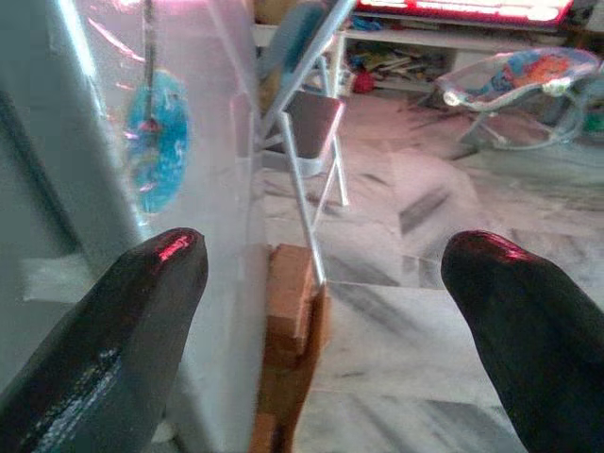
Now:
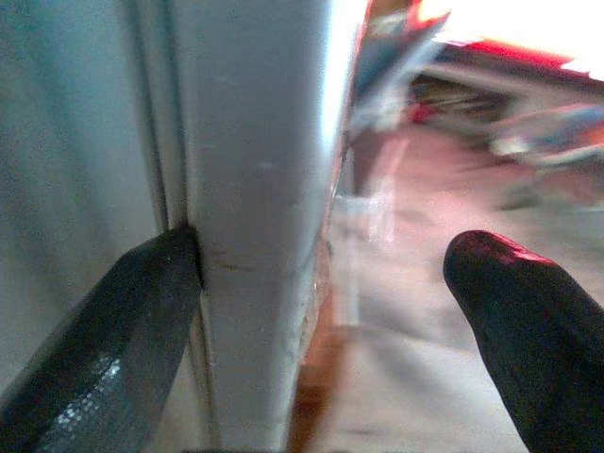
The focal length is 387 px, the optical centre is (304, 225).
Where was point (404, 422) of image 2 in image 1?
[386, 359]
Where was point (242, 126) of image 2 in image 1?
out of view
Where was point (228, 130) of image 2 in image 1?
out of view
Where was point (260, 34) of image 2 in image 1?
out of view
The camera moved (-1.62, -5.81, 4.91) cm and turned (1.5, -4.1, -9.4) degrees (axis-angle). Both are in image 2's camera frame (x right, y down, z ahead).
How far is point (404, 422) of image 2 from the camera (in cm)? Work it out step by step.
Same point in image 1: (386, 359)
Lens distortion: small
Without the rotation = (386, 359) rotated by (-1.5, 4.1, 9.4) degrees = (392, 387)
Shift in y = 387 − 422 = -35 px
Pixels from centre = 387 − 225 = 162 px
Depth = (focal length × move down − pixels from centre × move ahead) / shift = (387 × (-5.81) − 162 × 4.91) / (-35) = (-2248.47 − 795.42) / (-35) = -3043.89 / (-35) = 87.0 cm
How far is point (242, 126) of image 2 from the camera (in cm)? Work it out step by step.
Same point in image 1: out of view, so can't triangulate
Depth by eye ≈ 6.9 cm
